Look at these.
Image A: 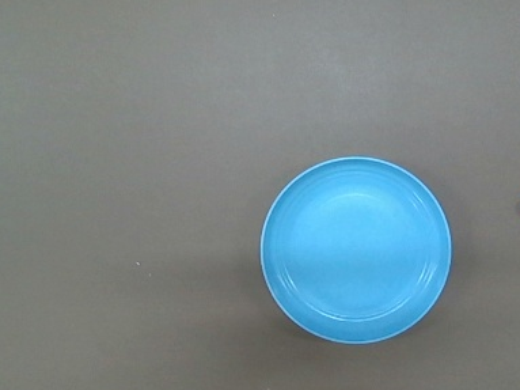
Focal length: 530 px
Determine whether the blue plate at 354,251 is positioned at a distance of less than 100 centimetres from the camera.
Yes.
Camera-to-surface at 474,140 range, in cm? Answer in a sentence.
From the viewpoint of this photo, the surface at 474,140 is 53.5 centimetres away.
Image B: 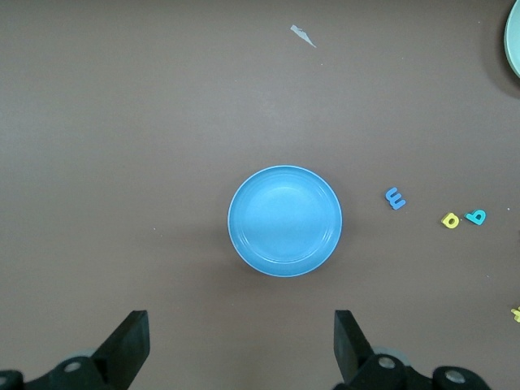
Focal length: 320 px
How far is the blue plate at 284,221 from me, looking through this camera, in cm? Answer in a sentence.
The distance between the lens and the blue plate at 284,221 is 56.4 centimetres.
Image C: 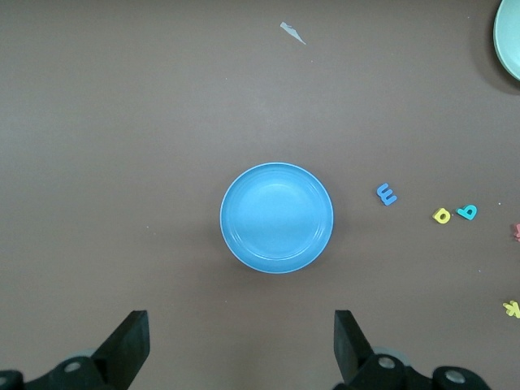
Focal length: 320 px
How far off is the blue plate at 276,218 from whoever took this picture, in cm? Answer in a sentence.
Relative to the camera, the blue plate at 276,218 sits at a depth of 56.7 centimetres.
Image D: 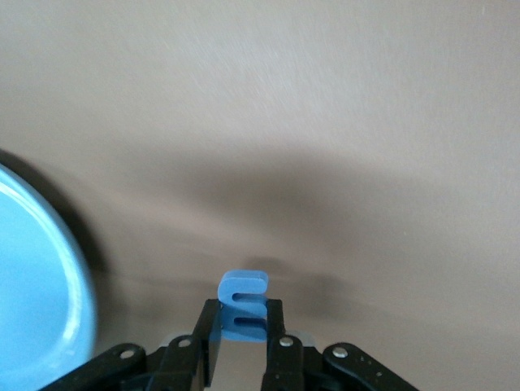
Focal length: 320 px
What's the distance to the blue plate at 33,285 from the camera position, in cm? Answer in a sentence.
Measured from the camera, the blue plate at 33,285 is 19.9 centimetres away.
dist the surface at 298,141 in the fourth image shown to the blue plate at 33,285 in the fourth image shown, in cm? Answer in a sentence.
The real-world distance between the surface at 298,141 in the fourth image shown and the blue plate at 33,285 in the fourth image shown is approximately 19.0 centimetres.
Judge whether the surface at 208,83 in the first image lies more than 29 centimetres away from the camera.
Yes.
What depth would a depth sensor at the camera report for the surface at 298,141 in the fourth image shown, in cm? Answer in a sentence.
In camera coordinates, the surface at 298,141 in the fourth image shown has a depth of 18.0 centimetres.
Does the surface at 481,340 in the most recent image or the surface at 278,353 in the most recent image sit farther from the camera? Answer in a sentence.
For the surface at 481,340 in the most recent image versus the surface at 278,353 in the most recent image, the deeper object is the surface at 481,340 in the most recent image.
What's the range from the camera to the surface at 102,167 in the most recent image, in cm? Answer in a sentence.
The surface at 102,167 in the most recent image lies at roughly 18.9 centimetres from the camera.
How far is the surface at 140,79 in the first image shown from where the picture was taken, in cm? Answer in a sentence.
The distance from the camera to the surface at 140,79 in the first image shown is 58.0 centimetres.
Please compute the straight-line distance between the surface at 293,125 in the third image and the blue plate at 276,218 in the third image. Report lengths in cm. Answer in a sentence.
Between the surface at 293,125 in the third image and the blue plate at 276,218 in the third image, the distance is 16.8 centimetres.
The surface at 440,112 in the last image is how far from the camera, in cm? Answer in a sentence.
The surface at 440,112 in the last image appears at a camera distance of 17.3 centimetres.
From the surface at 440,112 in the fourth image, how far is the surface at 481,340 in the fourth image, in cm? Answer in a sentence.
The estimated distance from the surface at 481,340 in the fourth image to the surface at 440,112 in the fourth image is 14.7 centimetres.
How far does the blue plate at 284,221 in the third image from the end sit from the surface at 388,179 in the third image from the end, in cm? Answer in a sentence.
Measured point to point, the surface at 388,179 in the third image from the end and the blue plate at 284,221 in the third image from the end are 19.8 centimetres apart.
